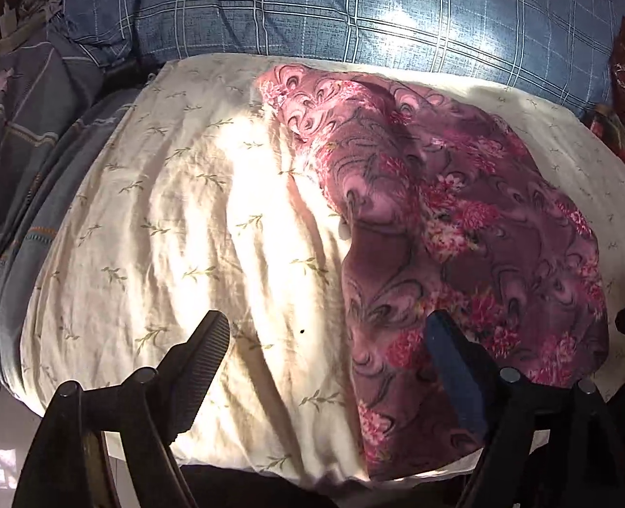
pixel 456,32 distance from viewpoint: 335 millimetres.
pixel 187,160 to pixel 354,225 dist: 138 millimetres.
cream leaf-print cushion position in the image: 186,216
